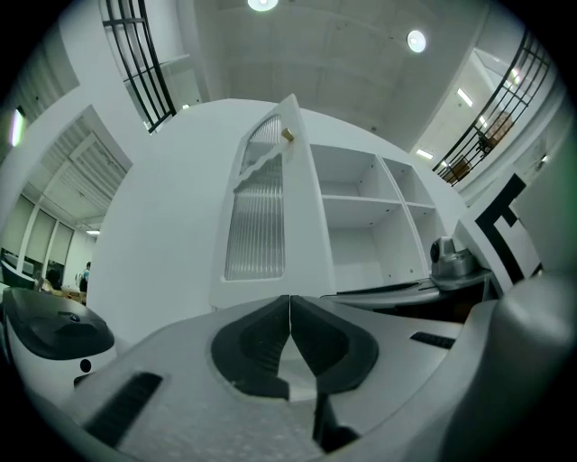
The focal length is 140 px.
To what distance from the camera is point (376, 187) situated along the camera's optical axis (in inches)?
24.33

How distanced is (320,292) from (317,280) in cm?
1.4

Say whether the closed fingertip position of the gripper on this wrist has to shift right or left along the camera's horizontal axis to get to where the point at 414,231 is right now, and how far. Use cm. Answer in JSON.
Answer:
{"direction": "right", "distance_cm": 47.8}

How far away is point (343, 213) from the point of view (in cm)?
53.2

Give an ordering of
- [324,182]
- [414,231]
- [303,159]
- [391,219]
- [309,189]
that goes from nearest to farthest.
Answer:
[309,189], [303,159], [414,231], [391,219], [324,182]

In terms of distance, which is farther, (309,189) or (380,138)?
(380,138)

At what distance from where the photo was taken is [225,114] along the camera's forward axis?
1.180 m

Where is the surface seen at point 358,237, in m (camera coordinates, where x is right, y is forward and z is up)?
(0.357, 0.654, -0.042)

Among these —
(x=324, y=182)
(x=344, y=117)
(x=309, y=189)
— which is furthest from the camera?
(x=344, y=117)

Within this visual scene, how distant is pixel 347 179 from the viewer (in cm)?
76.8

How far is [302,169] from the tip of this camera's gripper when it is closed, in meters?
0.174

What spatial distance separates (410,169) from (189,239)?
1285 millimetres

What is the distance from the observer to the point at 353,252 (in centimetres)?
62.1

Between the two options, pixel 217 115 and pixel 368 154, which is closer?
pixel 368 154

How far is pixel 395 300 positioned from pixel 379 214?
23.63 inches

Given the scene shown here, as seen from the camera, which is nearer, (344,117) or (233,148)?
(233,148)

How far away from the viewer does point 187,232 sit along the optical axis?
586 mm

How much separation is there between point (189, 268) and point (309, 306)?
25.30 inches

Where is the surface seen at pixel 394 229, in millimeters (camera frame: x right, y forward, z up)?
(464, 512, 0)

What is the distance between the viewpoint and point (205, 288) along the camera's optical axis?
49.5cm

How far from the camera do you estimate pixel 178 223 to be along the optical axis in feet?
1.971

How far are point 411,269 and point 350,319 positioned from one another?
0.578m

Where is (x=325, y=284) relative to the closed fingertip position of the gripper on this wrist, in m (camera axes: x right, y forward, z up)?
(0.031, 0.027, -0.006)

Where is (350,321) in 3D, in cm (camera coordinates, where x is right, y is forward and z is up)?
(3.3, 6.1, -4.9)

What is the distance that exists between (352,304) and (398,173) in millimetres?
953

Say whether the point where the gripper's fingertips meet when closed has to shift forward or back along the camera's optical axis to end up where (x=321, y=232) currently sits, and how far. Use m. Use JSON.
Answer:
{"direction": "forward", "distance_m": 0.043}

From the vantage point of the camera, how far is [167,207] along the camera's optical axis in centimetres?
63.3
